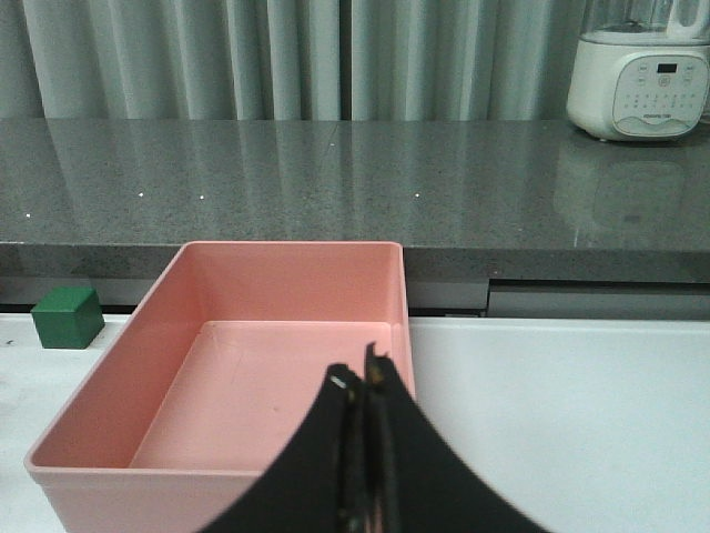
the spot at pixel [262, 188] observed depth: 79.6 centimetres
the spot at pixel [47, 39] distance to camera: 116.1 centimetres
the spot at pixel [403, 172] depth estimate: 85.4 centimetres
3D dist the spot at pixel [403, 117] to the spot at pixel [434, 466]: 118.2 centimetres
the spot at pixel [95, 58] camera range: 121.3 centimetres
